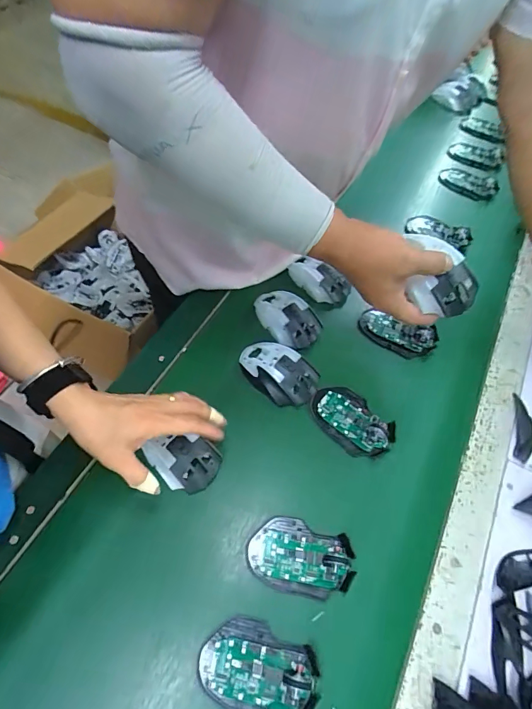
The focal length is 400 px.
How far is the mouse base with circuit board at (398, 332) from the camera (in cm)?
60.5
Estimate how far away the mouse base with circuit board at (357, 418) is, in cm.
52.3
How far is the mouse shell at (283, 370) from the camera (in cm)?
54.6
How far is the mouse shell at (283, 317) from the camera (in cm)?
59.9
